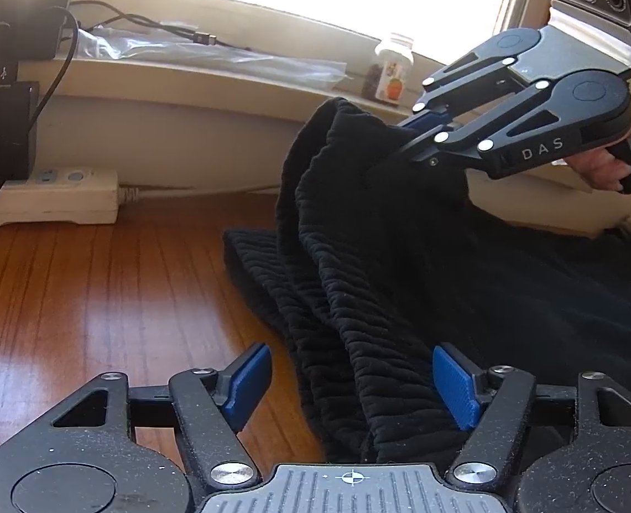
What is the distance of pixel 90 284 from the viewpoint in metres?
0.225

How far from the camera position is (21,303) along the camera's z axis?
7.52 inches

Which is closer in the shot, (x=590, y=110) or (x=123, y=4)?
(x=590, y=110)

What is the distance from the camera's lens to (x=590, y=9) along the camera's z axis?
0.539 feet

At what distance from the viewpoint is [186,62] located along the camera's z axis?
0.323 meters

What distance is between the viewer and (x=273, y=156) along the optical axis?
38.5 cm

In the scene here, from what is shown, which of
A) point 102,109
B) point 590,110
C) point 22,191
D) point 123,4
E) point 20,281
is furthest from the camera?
point 123,4

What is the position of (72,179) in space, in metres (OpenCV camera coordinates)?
(-0.184, -0.056, 0.270)

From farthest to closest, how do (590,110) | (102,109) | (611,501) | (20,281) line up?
(102,109) > (20,281) > (590,110) > (611,501)

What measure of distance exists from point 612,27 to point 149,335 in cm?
30.1

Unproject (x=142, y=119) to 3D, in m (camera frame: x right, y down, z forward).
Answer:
(-0.144, -0.111, 0.308)

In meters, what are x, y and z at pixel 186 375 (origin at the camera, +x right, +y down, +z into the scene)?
(-0.033, 0.030, 0.100)

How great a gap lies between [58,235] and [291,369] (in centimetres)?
18.9

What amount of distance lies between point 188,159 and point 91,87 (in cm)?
11.4

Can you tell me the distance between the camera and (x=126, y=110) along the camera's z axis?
0.969 ft

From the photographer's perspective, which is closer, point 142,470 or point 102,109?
point 142,470

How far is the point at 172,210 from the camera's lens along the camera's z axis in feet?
1.086

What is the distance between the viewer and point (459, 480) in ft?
0.192

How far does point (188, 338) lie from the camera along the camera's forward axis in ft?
0.696

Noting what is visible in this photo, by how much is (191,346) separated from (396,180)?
14.4 centimetres

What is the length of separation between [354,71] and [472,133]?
32.8 centimetres

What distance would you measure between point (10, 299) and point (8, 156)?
0.365 feet

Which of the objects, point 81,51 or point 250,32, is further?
point 250,32
